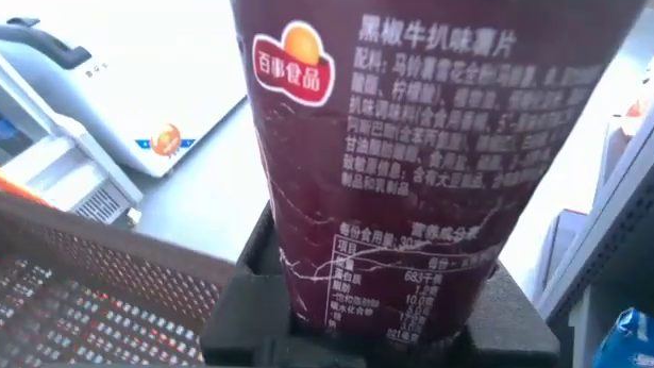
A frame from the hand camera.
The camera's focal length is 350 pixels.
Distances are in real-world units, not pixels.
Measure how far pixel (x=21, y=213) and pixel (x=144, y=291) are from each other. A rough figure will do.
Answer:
15cm
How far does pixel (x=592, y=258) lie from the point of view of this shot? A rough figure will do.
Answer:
51cm
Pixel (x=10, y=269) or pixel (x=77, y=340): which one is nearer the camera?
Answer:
pixel (x=77, y=340)
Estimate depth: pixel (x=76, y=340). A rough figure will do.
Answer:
32cm
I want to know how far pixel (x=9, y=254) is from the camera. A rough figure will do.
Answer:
39cm
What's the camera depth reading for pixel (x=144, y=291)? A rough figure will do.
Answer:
31cm
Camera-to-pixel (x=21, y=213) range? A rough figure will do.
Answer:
34cm
